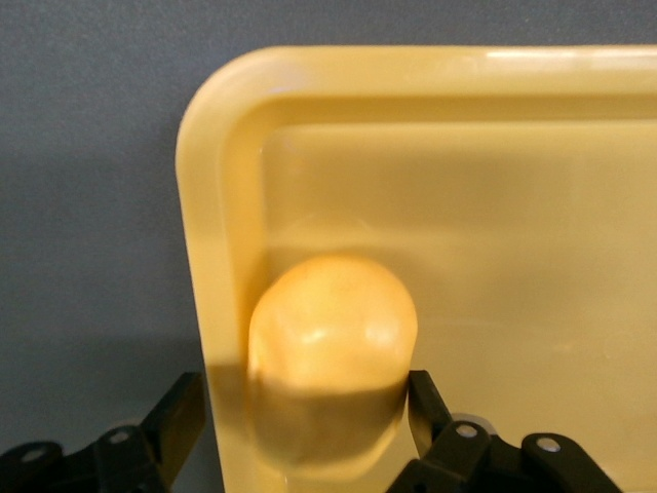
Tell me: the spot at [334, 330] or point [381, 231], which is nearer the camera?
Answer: the spot at [334, 330]
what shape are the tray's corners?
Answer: smoothly rounded
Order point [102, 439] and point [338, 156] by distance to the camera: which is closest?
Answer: point [102, 439]
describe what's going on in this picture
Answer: a gripper with two black fingers is over the edge of a shallow yellow tray on a dark grey surface. a smooth, shiny, yellow-orange rounded object sits in the tray near its left side, between the fingers.
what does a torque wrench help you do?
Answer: it lets you tighten a bolt to a specific amount of torque.
